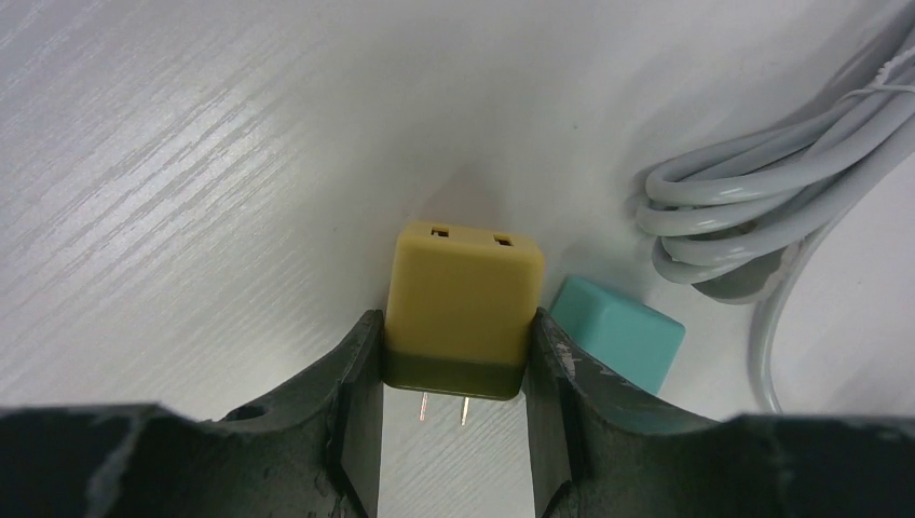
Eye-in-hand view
> Which one, the yellow plug seen at (468, 270) or the teal plug seen at (627, 335), is not the rightmost of the two?
The yellow plug.
> Which side of the frame, left or right, would you cut away to lose the yellow plug seen at (468, 270) while keeping the teal plug seen at (627, 335)?
Left.
